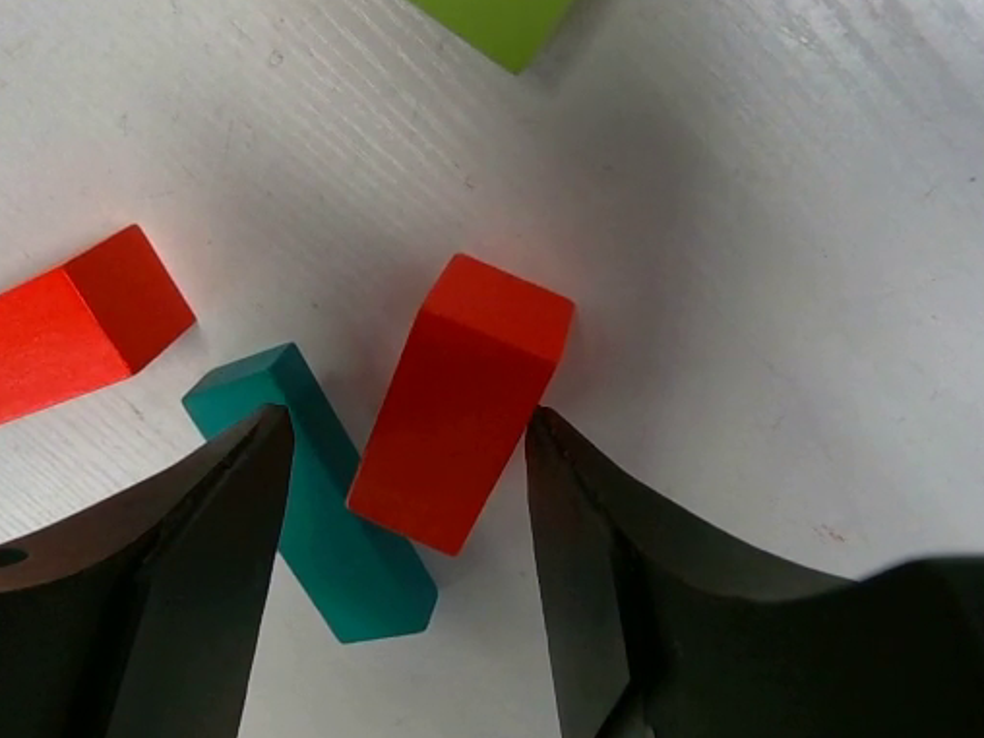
- Would the left arm have the shorter reach to the red block seen at (88, 322), if arms stood at the photo's left and right edges?
= yes
- Which way does the red block seen at (88, 322) travel if it's shoved inward, toward the photo's middle, right or left?
= right
